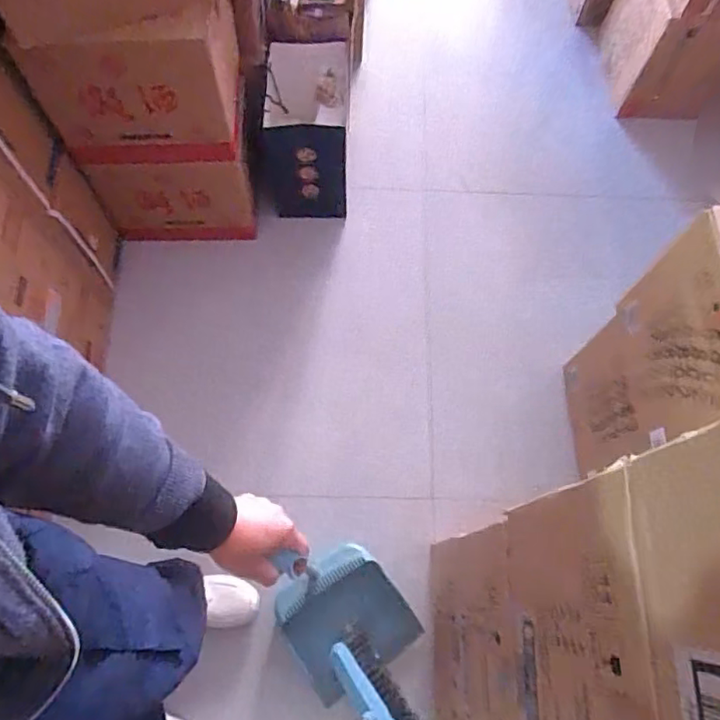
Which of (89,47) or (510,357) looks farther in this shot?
(510,357)

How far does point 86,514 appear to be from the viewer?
41.3 cm

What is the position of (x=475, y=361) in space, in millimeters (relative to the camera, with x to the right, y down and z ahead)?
(294, 3, 1483)

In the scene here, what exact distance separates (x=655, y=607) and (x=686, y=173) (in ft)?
5.96

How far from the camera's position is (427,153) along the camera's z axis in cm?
167.1

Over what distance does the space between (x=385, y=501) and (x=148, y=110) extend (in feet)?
2.91

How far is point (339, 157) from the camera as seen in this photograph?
4.160 feet

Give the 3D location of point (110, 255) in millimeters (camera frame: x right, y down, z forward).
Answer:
(-579, -243, 1352)

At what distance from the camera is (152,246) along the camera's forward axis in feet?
5.44

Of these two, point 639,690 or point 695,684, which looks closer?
point 695,684

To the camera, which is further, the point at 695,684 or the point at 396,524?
the point at 396,524

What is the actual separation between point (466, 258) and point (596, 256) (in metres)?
0.33

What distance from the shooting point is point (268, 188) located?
139.5 centimetres

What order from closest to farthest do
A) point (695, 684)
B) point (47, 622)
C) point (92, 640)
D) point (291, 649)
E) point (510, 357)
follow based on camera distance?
point (47, 622) → point (695, 684) → point (92, 640) → point (291, 649) → point (510, 357)

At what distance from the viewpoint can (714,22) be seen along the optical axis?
140.7 centimetres

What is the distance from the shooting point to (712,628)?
0.29 meters

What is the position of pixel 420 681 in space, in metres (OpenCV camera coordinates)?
(0.112, 0.596, 1.078)

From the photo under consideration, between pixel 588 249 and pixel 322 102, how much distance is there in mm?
775

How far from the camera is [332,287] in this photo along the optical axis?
5.283 ft

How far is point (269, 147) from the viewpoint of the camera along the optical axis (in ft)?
4.18

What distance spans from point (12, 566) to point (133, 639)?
0.38 meters

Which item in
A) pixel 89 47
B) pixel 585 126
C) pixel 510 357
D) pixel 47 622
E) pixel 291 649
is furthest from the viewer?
pixel 585 126

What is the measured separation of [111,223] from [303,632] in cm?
96.9
